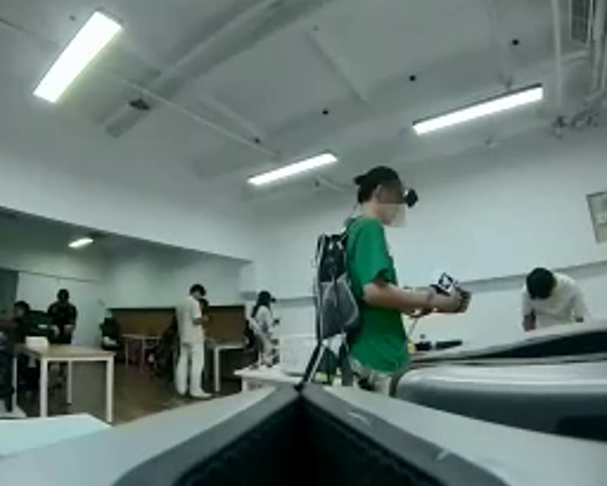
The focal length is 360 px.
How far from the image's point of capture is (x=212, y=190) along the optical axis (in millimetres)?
5402

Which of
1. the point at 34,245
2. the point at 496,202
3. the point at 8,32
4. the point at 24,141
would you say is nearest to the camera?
the point at 8,32

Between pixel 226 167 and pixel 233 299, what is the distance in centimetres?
224.3

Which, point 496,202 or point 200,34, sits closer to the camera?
point 200,34

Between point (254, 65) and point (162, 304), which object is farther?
point (162, 304)

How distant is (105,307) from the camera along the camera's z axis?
20.317 feet

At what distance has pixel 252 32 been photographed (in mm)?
2733

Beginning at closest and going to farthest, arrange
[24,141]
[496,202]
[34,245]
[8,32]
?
[8,32] < [24,141] < [496,202] < [34,245]

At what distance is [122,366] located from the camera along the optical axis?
6.85 metres

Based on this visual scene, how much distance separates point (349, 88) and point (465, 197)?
77.65 inches

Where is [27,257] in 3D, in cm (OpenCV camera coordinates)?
(-473.7, 32.0, 523.2)

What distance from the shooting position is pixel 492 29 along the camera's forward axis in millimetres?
2680

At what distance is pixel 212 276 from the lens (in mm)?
6069

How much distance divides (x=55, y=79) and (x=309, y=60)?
2.24 m

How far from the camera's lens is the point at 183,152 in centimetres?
478.9

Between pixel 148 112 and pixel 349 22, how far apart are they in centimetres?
236.3

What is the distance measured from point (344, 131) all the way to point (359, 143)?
0.39m

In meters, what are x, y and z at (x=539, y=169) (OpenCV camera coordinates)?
(2.779, -0.824, 3.734)

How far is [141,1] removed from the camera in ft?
8.03

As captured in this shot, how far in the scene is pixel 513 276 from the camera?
3867mm

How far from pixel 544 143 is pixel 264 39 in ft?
11.13

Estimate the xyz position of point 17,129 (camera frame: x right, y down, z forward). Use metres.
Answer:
(-3.085, -1.185, 3.104)

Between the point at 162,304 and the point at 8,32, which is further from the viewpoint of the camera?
the point at 162,304
